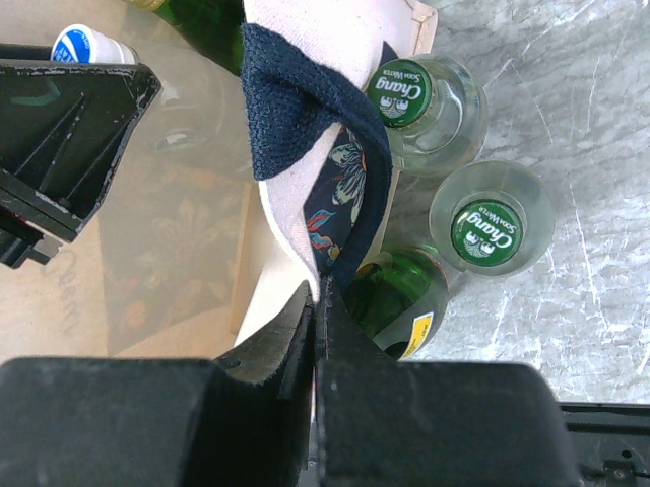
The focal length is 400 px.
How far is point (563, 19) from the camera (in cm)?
27.5
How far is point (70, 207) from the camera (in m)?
0.161
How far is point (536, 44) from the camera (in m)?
0.283
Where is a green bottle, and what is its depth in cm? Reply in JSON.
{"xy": [396, 298], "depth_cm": 23.9}
